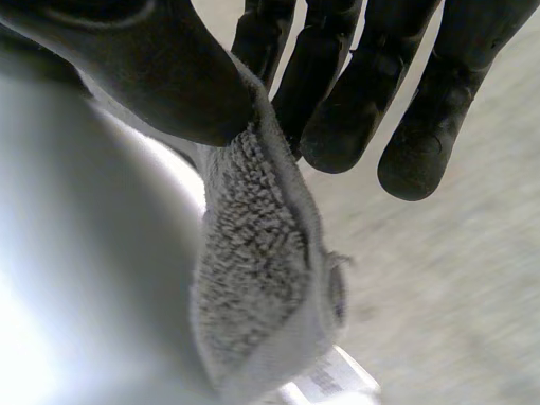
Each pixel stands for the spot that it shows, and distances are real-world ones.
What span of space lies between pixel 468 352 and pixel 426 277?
0.341 feet

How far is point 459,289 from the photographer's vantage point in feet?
1.738

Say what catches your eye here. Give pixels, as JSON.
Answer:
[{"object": "small white label", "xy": [329, 377]}]

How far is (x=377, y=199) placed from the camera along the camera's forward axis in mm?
592

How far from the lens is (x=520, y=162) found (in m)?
0.509

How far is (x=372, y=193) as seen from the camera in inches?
23.46

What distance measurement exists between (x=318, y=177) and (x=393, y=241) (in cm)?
14.8

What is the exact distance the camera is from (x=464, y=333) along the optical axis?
0.523 metres

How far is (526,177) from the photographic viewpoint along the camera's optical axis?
0.504 meters

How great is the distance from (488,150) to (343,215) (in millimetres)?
211

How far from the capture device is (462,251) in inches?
20.96

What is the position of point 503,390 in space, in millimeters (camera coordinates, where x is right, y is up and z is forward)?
(282, -227, 496)

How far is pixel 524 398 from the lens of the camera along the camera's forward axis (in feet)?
1.592

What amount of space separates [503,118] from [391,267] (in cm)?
24.2

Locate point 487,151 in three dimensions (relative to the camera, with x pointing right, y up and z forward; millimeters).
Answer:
(280, 66, 528)
